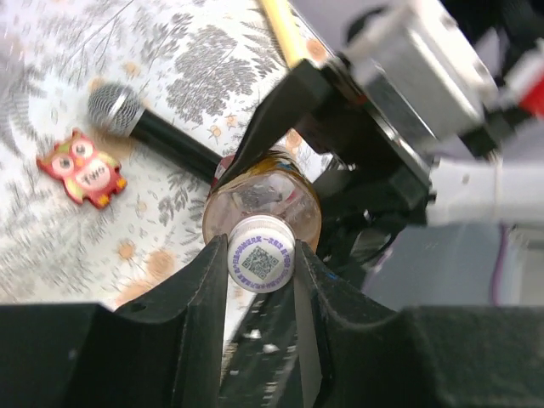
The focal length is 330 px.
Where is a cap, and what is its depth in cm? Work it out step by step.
Pixel: (261, 240)
Endpoints: (258, 292), (263, 215)
Apparent size = √((263 − 258)² + (292 − 215)²) = 77 px
Actual size ≈ 3.3 cm
Depth = focal length × actual size / apparent size = 330 × 3.3 / 77 = 14.1 cm
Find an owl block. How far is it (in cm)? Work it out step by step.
Pixel: (87, 170)
Endpoints: (65, 189), (101, 151)
Apparent size = √((101 − 65)² + (189 − 151)²) = 52 px
Actual size ≈ 4.8 cm
Depth = focal length × actual size / apparent size = 330 × 4.8 / 52 = 30.5 cm
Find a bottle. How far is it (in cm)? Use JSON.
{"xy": [270, 216], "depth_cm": 14.6}
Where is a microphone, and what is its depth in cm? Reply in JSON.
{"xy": [117, 114], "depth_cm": 31.2}
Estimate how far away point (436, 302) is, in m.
0.598
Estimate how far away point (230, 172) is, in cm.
21.7
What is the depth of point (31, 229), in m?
0.296
